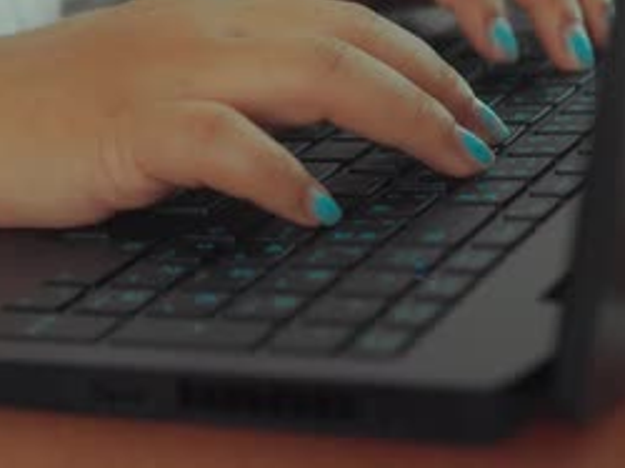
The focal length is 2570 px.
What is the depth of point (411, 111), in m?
0.695
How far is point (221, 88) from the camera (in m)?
0.703
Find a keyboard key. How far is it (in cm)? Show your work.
Position in the image: (191, 334)
Edges: (113, 334), (266, 334)
Size in pixels = 266 - 113 = 153 px
Real size ≈ 3.7 cm
Depth = focal length · real size / size in pixels = 2570 · 3.7 / 153 = 62.2 cm
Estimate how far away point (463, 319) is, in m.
0.610
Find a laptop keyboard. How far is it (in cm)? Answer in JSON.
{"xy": [321, 269], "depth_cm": 65.1}
